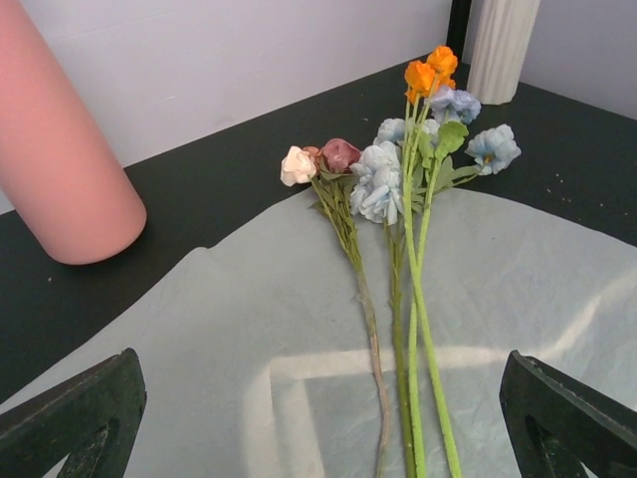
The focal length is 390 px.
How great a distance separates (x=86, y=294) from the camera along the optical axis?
0.43 m

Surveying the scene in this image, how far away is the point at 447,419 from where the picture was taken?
30.0cm

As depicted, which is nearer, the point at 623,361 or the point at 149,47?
the point at 623,361

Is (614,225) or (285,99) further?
(285,99)

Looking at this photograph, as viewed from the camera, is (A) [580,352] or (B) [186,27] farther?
(B) [186,27]

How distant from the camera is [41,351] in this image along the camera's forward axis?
0.38 m

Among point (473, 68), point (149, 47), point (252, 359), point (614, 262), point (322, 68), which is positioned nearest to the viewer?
point (252, 359)

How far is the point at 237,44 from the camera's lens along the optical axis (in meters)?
0.61

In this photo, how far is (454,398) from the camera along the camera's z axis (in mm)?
316

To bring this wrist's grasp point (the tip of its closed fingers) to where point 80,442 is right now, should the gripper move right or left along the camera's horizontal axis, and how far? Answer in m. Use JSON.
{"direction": "left", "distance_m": 0.047}

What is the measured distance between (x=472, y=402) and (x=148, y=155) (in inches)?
22.70

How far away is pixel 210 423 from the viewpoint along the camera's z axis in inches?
12.35

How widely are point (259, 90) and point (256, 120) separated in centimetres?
5.3

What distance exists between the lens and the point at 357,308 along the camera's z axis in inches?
15.24

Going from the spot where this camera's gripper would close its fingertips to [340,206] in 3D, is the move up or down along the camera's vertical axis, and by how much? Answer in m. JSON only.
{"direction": "up", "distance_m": 0.075}

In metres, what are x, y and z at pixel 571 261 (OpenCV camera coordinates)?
(0.256, 0.020, 0.394)

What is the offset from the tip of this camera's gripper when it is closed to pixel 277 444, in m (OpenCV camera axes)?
(-0.034, 0.125, 0.205)

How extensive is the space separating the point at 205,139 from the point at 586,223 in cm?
56.3

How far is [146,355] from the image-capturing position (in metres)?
0.36

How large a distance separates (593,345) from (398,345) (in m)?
0.17

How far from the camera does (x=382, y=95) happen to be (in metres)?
0.72

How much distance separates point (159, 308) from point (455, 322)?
0.29m

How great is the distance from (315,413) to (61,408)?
0.28m

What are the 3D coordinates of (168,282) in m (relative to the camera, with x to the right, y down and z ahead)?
(-0.162, 0.044, 0.416)

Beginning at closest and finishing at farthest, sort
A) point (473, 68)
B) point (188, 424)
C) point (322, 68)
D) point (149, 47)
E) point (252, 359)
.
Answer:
point (188, 424) < point (252, 359) < point (149, 47) < point (473, 68) < point (322, 68)

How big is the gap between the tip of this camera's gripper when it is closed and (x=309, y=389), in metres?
0.25

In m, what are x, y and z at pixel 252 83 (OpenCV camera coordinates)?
(-0.117, -0.271, 0.664)
